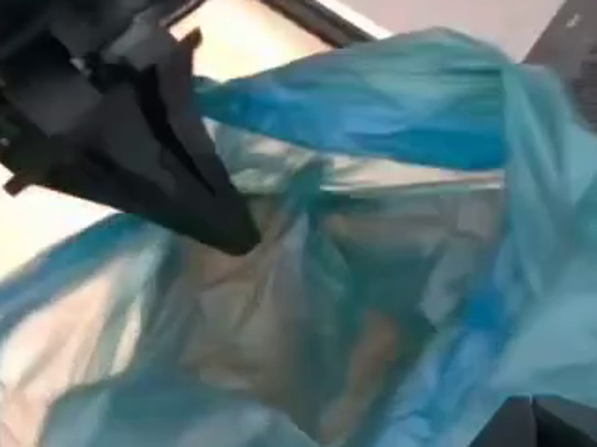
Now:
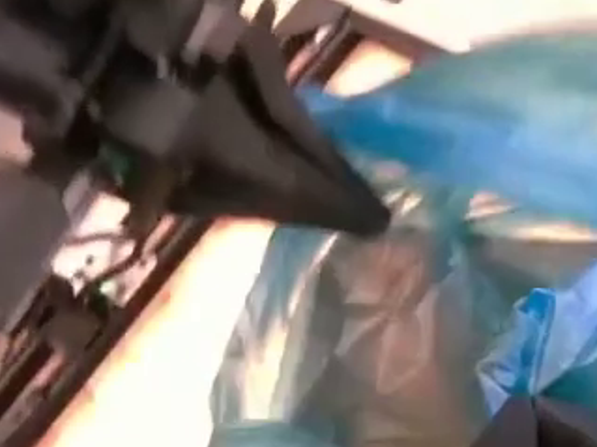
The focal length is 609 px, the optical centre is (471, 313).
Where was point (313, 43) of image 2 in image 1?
out of view
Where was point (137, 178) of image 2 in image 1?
moved
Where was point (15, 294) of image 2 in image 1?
out of view
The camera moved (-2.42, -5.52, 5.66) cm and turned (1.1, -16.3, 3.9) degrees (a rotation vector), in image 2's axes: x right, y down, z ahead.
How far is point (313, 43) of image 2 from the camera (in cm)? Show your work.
In image 1: out of view, so can't triangulate
Depth ≈ 57.7 cm
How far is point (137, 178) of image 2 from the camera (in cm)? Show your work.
In image 1: it moved, so can't triangulate
Depth ≈ 17.1 cm
